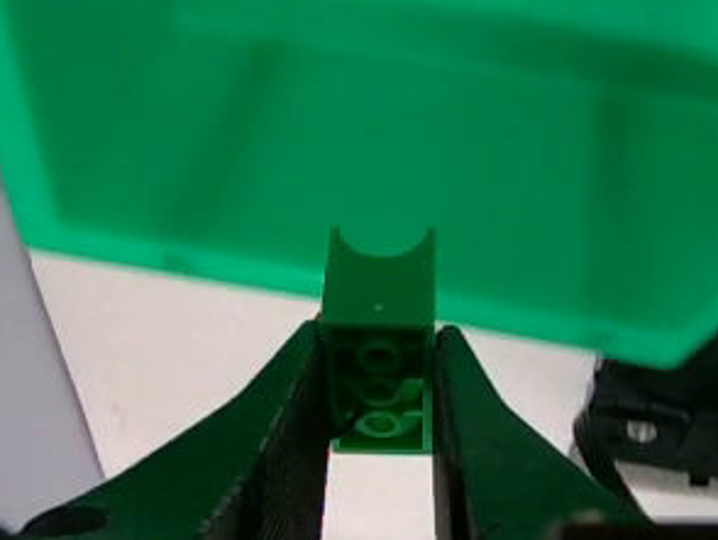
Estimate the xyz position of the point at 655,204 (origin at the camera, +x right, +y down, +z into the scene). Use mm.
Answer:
(67, -15, 212)

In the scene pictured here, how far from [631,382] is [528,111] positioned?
0.397ft

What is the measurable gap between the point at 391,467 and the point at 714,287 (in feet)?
0.747

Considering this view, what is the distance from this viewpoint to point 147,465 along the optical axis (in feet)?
0.309

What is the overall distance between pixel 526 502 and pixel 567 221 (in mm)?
136

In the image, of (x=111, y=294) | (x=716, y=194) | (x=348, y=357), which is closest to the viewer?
(x=348, y=357)

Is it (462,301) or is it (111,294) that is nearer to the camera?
(462,301)

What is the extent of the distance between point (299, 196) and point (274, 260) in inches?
0.73

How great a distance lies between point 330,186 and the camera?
215mm

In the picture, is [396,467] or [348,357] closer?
[348,357]

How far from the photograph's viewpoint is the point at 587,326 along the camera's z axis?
195 millimetres

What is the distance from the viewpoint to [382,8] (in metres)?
0.238

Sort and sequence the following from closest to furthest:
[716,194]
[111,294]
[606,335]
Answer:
1. [606,335]
2. [716,194]
3. [111,294]

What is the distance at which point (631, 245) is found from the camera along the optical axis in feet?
0.670

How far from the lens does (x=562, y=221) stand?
0.209 m

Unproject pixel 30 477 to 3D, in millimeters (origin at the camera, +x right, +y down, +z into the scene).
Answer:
(-124, 78, 374)

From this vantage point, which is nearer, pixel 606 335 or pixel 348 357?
pixel 348 357

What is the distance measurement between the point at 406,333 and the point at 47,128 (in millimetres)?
95

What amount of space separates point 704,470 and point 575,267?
0.170 meters

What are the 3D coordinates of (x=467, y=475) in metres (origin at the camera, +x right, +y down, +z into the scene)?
(0.010, 0.019, 0.089)

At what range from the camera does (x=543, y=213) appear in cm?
21.0

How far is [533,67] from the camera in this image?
0.238m

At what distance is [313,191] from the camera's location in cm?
21.4
